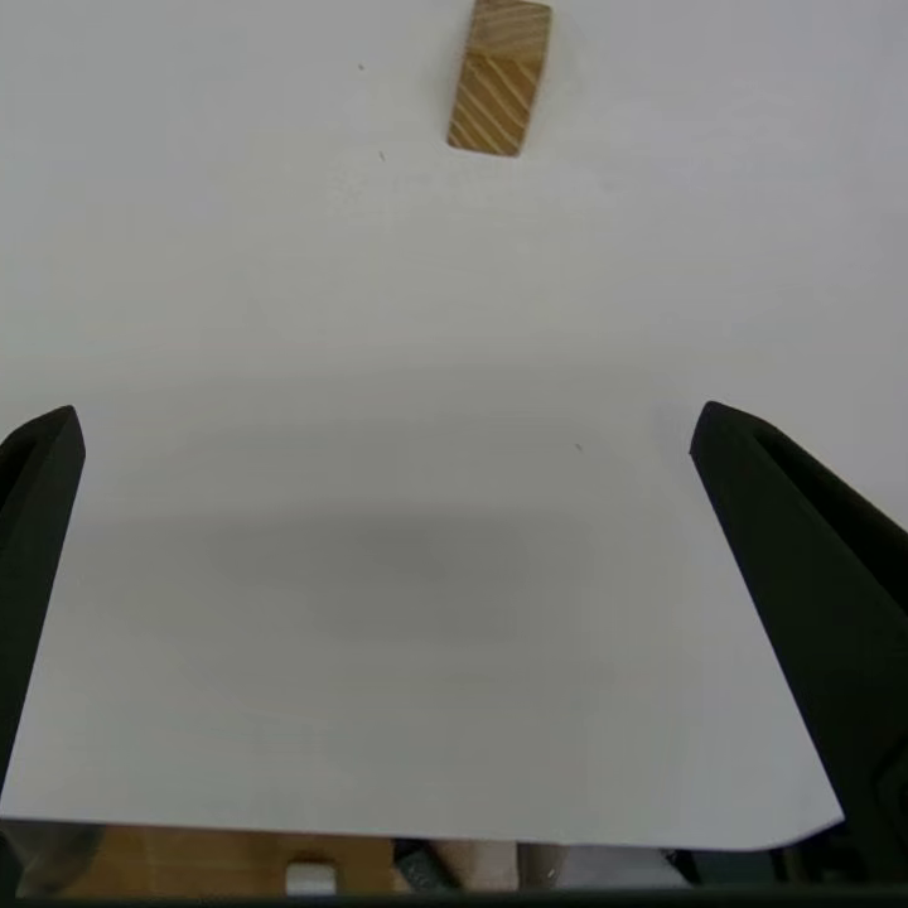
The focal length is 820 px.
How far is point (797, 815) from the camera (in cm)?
31.5
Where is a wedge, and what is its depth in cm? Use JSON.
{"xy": [501, 78], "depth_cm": 25.1}
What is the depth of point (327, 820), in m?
0.34
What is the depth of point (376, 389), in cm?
29.7
